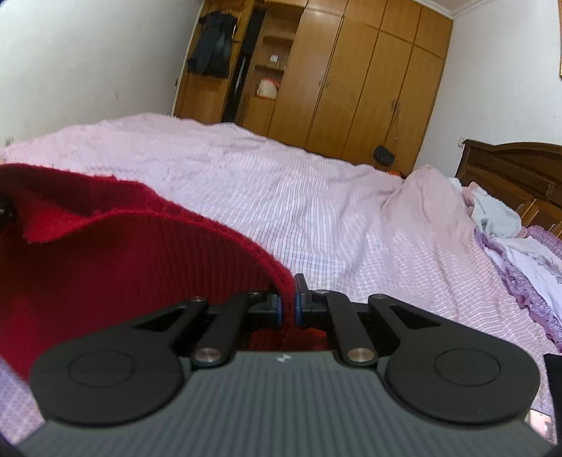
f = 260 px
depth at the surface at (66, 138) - 598 millimetres
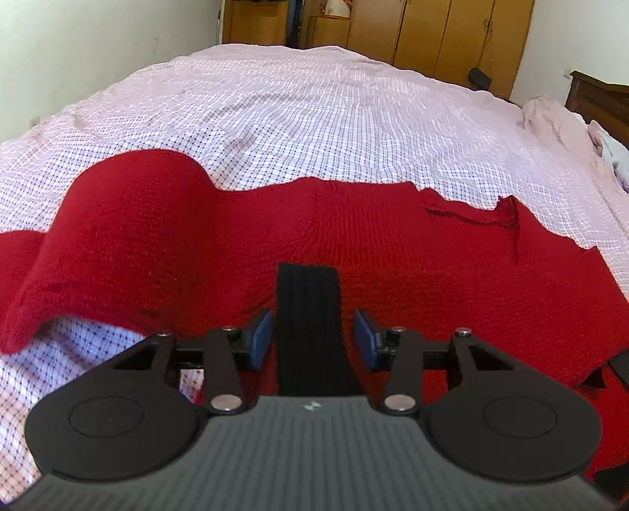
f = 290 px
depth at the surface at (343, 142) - 352 millimetres
